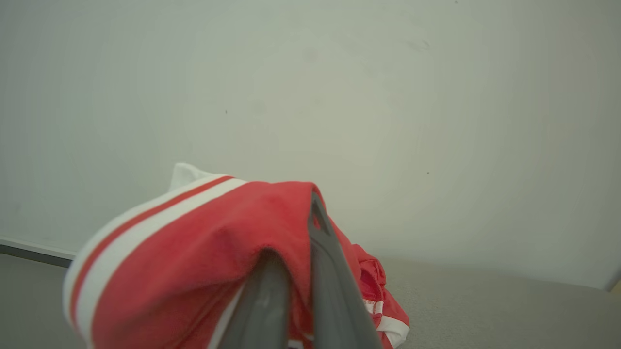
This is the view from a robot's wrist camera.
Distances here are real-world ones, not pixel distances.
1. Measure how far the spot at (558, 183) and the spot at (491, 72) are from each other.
400 millimetres
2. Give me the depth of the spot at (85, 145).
609 millimetres
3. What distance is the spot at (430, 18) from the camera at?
502 millimetres
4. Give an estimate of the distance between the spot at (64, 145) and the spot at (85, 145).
64 millimetres
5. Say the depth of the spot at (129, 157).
623 millimetres
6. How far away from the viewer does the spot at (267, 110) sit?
584 millimetres
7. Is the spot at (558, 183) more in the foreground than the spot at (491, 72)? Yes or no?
No
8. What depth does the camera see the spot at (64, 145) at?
609 millimetres
